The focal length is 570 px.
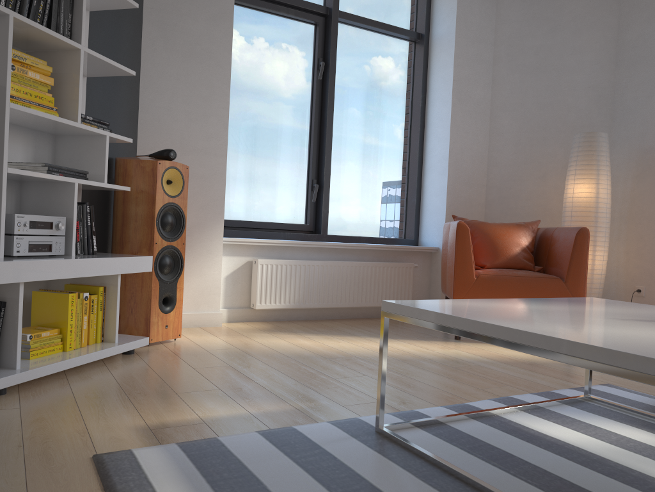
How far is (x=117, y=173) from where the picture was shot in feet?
10.5

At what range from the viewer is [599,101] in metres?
4.78

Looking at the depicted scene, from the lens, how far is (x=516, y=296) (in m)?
3.73

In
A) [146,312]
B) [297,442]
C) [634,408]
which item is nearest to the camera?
[297,442]

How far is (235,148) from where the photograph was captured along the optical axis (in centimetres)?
435

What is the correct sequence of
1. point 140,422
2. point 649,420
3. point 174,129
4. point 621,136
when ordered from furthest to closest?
point 621,136 → point 174,129 → point 649,420 → point 140,422

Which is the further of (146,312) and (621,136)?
(621,136)

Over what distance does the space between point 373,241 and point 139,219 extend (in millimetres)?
2283

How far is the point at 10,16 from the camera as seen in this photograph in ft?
7.13

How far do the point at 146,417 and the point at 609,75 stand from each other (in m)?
4.57

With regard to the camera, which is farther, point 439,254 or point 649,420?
point 439,254

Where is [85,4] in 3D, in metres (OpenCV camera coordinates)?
(-1.10, -1.09, 2.57)

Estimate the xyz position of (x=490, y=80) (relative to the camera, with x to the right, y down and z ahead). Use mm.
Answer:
(1441, -1458, 5002)

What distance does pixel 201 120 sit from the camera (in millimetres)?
3737

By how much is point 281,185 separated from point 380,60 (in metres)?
1.48

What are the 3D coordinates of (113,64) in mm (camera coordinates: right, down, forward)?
(-1049, -889, 2781)

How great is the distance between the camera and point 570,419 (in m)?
2.10

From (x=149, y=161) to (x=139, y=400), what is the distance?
1405mm

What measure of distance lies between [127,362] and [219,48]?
2165 millimetres

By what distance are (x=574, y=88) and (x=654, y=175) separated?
3.24 feet

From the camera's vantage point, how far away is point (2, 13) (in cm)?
216

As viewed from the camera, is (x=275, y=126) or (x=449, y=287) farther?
(x=275, y=126)

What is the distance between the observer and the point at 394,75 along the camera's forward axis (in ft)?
16.6
